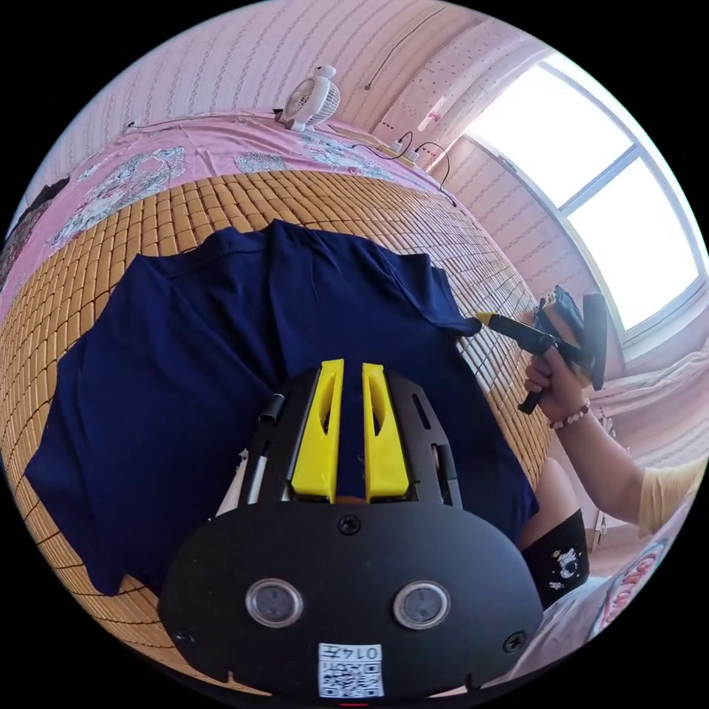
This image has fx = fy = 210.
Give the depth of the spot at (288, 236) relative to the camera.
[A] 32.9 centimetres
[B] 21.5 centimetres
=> [B]
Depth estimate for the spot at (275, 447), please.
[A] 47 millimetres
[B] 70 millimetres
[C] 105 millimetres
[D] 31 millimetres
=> [B]
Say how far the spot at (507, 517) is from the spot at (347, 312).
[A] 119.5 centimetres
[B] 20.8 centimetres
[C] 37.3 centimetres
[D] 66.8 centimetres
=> [C]
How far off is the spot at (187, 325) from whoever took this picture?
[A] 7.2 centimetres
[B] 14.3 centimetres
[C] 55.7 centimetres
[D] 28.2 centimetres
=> [B]
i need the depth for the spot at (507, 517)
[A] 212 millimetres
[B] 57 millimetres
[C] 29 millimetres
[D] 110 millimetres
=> [A]
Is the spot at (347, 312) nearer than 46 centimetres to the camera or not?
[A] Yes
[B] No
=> [A]
